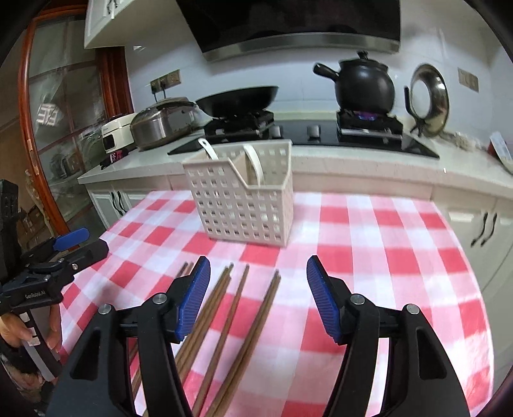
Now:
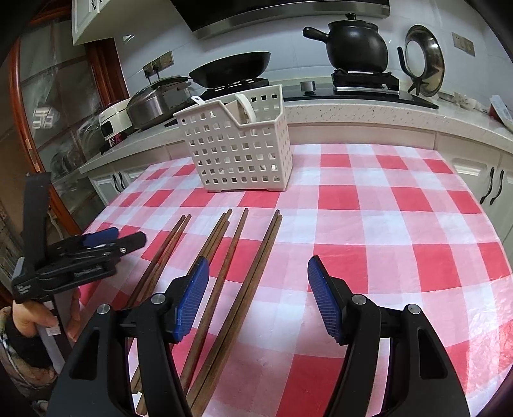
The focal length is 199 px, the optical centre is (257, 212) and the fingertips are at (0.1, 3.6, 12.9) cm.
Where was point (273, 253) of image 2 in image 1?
[271, 314]
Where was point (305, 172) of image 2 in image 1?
[304, 226]
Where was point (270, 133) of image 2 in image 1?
[276, 197]
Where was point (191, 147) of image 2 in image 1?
[196, 197]
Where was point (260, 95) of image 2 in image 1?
[268, 149]
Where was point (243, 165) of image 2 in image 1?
[246, 222]
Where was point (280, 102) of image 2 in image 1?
[288, 159]
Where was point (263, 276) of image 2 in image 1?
[262, 334]
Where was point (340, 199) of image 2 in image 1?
[336, 261]
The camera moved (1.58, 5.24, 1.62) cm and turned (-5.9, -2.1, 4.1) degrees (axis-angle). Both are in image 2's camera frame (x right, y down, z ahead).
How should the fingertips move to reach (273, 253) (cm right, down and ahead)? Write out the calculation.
Same point in image 1: (271, 314)
Lens distortion: too large to triangulate
Estimated depth ~ 20.6 cm
Right of the camera ~ 1.6 cm
Down from the camera ~ 4.4 cm
Offset = (right, down, depth) - fingertips = (1.6, 4.4, 20.6) - (0.1, 3.6, 12.9) = (1.5, 0.8, 7.7) cm
Between the fingers? no
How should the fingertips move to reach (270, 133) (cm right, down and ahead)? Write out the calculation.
Same point in image 1: (276, 197)
Lens distortion: too large to triangulate
Estimated depth ~ 23.5 cm
Right of the camera ~ 1.5 cm
Down from the camera ~ -9.9 cm
Offset = (right, down, depth) - fingertips = (1.5, -9.9, 23.5) - (0.1, 3.6, 12.9) = (1.4, -13.5, 10.6) cm
Between the fingers? no
